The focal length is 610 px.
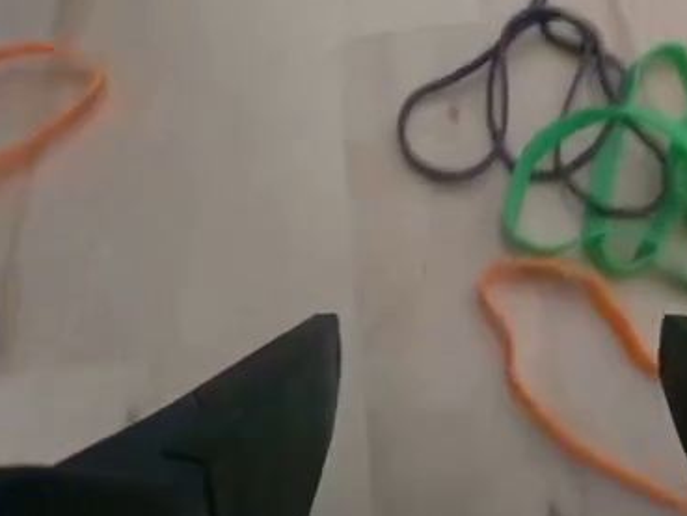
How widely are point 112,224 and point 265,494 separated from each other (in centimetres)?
12.2

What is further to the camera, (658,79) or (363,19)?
(363,19)

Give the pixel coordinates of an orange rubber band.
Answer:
(572, 377)

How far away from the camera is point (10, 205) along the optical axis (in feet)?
0.617

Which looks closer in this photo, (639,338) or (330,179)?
(639,338)

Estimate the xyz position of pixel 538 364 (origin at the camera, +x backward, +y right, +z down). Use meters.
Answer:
(-0.144, 0.048, 0.026)

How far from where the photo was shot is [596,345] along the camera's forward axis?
14.3cm

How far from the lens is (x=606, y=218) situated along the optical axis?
15.4cm

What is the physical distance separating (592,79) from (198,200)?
0.123 meters

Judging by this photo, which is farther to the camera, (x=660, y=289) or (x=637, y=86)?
(x=637, y=86)

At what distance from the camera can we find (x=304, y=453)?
0.300 feet

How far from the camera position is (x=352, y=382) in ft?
0.492

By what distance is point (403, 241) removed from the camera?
16.3 cm

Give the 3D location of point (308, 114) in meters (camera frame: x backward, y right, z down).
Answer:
(-0.186, -0.010, -0.044)

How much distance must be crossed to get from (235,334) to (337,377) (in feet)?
0.178

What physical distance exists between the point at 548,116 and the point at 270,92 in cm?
8.6

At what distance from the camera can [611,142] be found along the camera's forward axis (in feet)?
0.537

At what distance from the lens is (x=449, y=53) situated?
0.618 ft
